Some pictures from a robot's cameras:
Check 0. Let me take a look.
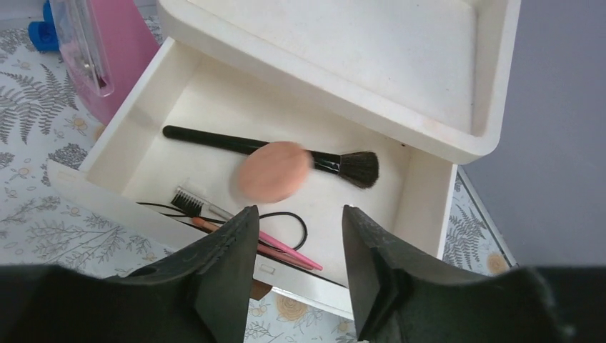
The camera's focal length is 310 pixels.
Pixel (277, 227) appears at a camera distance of 0.26 m.
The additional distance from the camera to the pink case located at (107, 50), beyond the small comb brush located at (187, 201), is 0.06 m.
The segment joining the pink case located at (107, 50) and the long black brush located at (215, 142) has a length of 0.16 m.
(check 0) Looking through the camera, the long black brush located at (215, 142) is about 0.25 m away.
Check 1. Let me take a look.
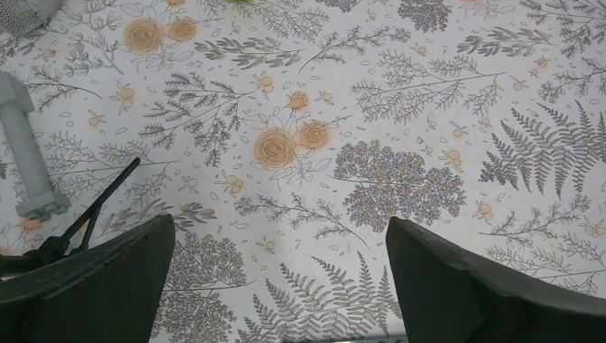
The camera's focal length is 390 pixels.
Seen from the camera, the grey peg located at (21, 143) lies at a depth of 0.33 m.
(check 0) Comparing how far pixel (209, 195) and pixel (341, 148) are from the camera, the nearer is pixel (209, 195).
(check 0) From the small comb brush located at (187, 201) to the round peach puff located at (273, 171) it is 0.07 m.
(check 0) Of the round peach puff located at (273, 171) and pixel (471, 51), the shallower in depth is the round peach puff located at (273, 171).
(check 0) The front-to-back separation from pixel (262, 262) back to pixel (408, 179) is 0.12 m.
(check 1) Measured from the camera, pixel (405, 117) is 0.40 m away.
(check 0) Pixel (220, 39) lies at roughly 0.20 m from the camera.
